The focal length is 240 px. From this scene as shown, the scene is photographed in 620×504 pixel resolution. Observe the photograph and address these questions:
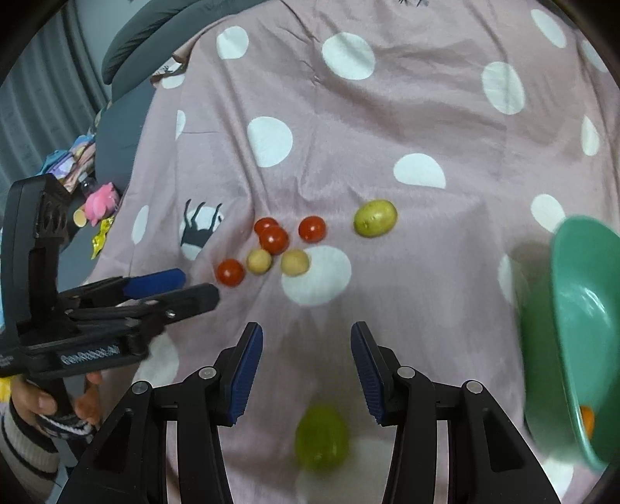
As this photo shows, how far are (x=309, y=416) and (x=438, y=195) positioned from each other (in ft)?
0.787

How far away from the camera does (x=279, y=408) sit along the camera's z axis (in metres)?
0.151

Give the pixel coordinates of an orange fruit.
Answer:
[588, 420]

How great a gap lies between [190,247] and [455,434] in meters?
0.311

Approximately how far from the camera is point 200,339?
0.201m

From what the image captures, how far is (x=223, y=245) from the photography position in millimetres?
248

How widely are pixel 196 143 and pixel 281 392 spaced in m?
0.325

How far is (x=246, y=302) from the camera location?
22.7 cm

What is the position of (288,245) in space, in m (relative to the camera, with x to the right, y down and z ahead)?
(-0.023, -0.021, 0.259)

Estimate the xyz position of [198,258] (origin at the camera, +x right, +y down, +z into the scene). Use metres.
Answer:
(-0.116, -0.008, 0.233)

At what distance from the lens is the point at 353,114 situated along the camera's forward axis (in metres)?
0.260

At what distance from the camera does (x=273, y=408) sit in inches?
5.94

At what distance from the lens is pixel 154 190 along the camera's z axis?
0.341m

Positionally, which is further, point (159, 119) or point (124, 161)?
point (124, 161)

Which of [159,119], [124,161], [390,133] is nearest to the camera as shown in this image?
[390,133]

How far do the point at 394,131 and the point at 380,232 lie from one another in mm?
144

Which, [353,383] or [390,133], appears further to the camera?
[390,133]

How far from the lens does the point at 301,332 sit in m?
0.194
